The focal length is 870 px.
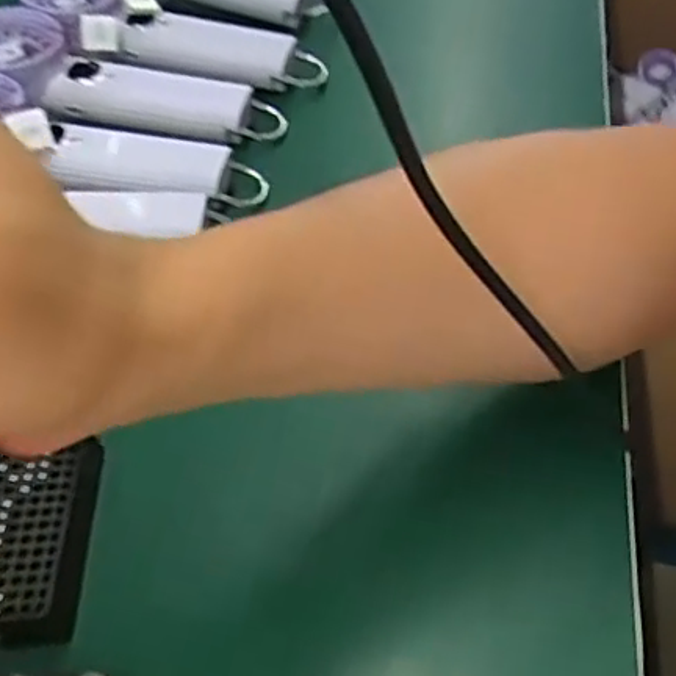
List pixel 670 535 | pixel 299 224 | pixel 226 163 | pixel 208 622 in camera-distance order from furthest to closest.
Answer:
pixel 670 535
pixel 226 163
pixel 208 622
pixel 299 224

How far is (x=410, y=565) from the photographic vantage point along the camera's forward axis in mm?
378

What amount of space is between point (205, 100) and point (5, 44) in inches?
4.92

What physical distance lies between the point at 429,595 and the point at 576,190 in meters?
0.182

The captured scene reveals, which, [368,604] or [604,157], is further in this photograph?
[368,604]

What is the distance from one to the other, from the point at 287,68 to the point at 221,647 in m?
0.371

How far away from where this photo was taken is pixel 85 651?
14.06 inches

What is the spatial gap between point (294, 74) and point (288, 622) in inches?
14.14

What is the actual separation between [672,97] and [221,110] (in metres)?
0.976

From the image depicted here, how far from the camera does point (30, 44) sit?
0.548 meters

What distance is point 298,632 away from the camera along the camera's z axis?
1.226 ft

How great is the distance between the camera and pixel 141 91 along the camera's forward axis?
21.66 inches

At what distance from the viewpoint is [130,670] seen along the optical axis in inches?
14.18

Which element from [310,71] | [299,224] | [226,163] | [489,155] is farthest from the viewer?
[310,71]

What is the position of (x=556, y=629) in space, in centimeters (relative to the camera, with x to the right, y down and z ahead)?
(9.2, 12.3, 36.1)

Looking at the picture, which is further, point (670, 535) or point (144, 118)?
point (670, 535)

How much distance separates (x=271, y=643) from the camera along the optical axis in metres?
0.372

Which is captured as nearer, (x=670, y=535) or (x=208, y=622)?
(x=208, y=622)

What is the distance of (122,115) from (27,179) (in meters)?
0.373

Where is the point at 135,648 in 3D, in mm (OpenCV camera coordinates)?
(-81, 125, 363)

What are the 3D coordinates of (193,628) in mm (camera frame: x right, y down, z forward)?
(-59, 120, 369)

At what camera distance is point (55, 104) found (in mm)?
545

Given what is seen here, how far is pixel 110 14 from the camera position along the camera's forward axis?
0.570m
